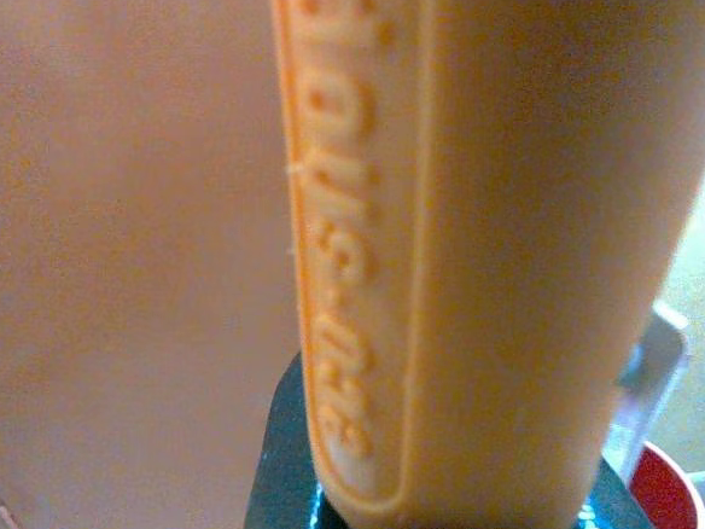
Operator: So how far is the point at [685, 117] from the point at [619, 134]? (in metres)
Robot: Measured point to point, the point at [685, 117] and the point at [619, 134] are 0.007 m apart.
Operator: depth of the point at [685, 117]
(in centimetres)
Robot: The point at [685, 117] appears at a camera distance of 4.6 cm.
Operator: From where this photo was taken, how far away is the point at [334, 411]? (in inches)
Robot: The range from the camera to the point at [334, 411] is 2.6 in.
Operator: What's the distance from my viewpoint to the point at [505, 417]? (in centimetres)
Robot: The range from the camera to the point at [505, 417] is 5.9 cm.
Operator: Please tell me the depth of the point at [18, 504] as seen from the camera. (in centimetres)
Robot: Seen from the camera, the point at [18, 504] lies at a depth of 79.7 cm.
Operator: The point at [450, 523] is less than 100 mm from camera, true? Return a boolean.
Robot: True
